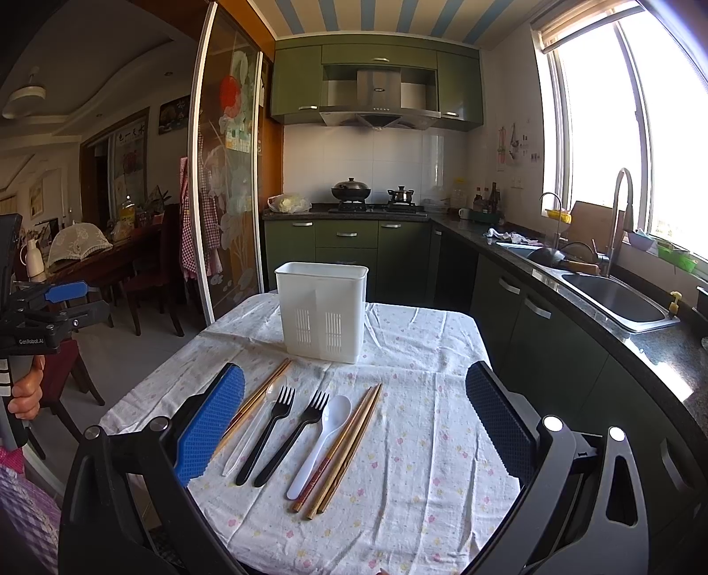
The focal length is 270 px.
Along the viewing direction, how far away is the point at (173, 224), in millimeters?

Approximately 1519 mm

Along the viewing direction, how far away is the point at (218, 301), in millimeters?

Approximately 1427 mm

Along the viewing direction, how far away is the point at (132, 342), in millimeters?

Approximately 1607 mm

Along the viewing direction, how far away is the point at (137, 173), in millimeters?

Approximately 2354 mm

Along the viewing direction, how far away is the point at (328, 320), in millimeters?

Approximately 436 mm

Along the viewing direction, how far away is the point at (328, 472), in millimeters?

Approximately 262 mm

